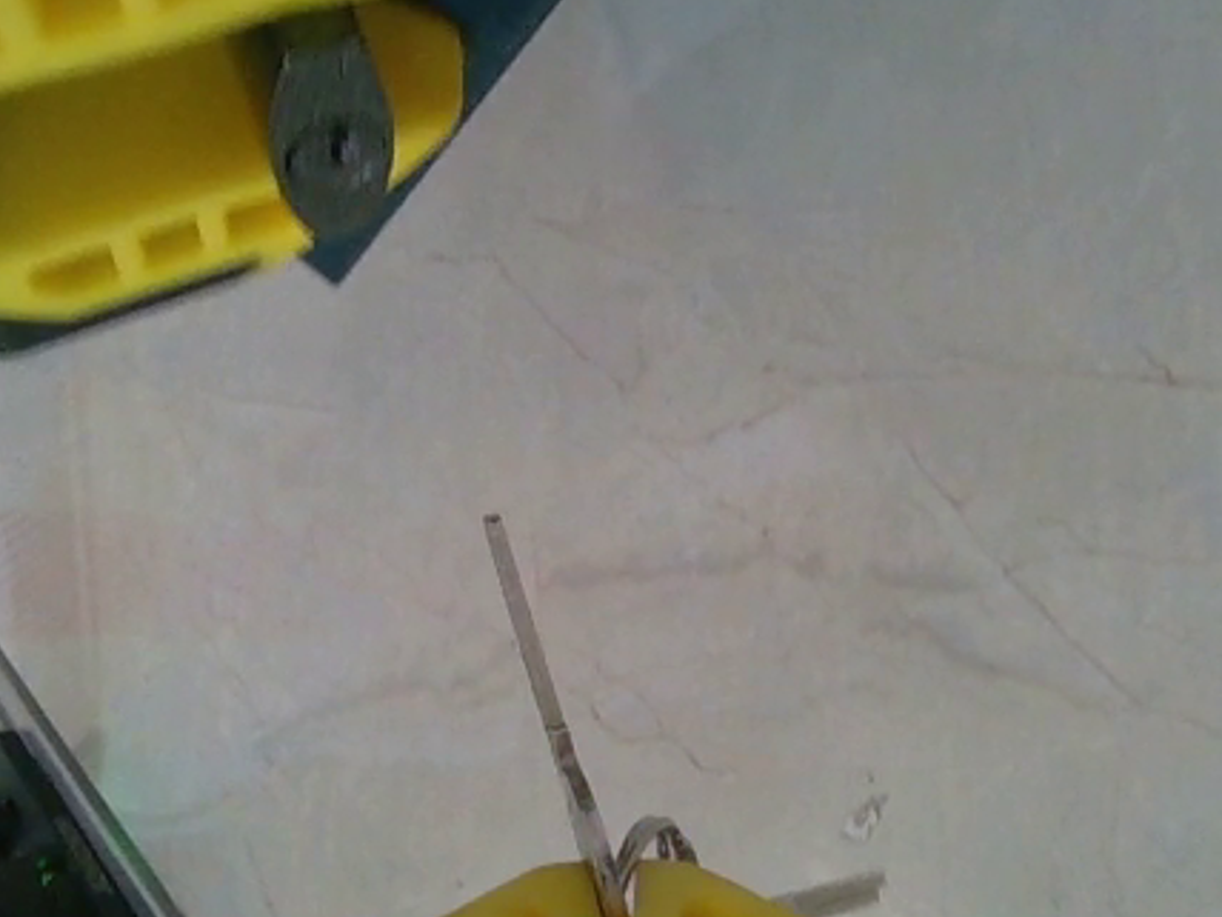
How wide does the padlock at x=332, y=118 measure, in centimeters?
Around 1.2 centimeters, I'd say.
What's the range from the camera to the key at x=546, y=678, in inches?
Roughly 10.0 inches.
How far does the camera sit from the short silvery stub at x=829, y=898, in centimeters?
It's 20.8 centimeters away.
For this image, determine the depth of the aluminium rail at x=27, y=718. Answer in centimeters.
46.9 centimeters or so.
